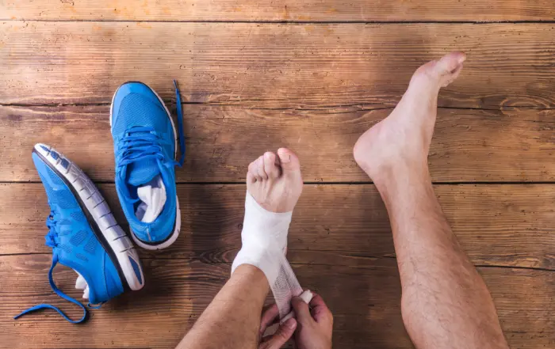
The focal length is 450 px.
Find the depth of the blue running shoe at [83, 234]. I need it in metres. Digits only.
0.760
